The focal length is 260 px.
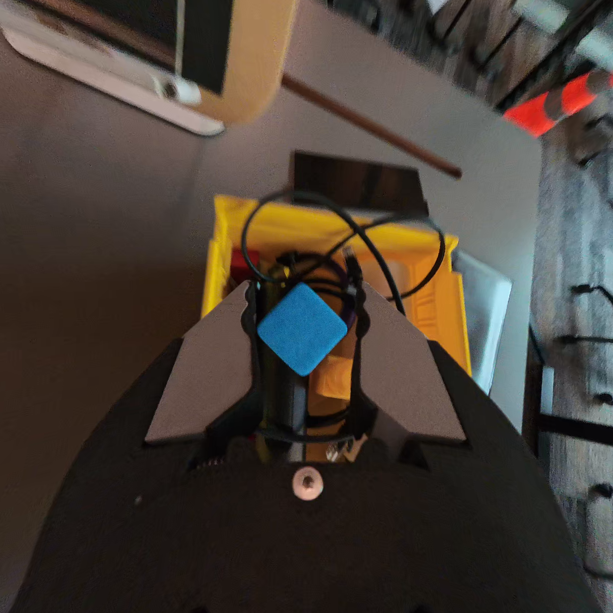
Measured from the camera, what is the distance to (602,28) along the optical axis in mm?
423

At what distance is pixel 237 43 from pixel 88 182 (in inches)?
7.69

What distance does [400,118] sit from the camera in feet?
1.268

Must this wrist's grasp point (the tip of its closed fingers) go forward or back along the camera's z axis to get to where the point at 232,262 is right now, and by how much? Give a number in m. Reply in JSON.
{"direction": "forward", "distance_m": 0.081}

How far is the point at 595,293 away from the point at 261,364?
223.5 cm

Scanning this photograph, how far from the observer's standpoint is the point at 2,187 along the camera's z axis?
241 mm

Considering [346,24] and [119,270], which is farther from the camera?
[346,24]

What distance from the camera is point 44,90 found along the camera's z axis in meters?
0.265

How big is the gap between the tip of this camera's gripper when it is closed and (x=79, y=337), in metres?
0.227

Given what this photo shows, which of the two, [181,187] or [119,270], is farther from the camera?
[181,187]

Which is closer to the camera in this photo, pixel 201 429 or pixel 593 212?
pixel 201 429

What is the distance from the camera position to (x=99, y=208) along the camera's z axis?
0.259m

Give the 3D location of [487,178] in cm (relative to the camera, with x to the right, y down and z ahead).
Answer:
(29.0, -20.4, 41.2)

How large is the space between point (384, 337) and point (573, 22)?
0.730m

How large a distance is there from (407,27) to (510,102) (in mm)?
1661

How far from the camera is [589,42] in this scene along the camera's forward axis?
17.33 inches

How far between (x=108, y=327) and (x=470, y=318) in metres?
0.414

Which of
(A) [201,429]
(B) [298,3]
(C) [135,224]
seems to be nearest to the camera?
(A) [201,429]

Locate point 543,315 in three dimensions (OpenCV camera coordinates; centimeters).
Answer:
(129.8, 4.8, 140.6)

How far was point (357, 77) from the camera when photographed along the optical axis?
37.9cm

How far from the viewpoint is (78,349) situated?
0.233 metres

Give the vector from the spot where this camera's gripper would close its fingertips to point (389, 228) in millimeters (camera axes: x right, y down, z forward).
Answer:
(71, -53, 66)

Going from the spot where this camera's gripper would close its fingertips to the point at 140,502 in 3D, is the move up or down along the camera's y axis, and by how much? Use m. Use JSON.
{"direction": "down", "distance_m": 0.052}

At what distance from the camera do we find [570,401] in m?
1.343

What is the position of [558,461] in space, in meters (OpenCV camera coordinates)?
(1.225, 0.756, 1.252)

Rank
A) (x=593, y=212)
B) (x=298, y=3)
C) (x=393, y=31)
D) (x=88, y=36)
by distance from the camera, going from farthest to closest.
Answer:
(x=593, y=212) → (x=393, y=31) → (x=298, y=3) → (x=88, y=36)

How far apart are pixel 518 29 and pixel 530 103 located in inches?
58.57
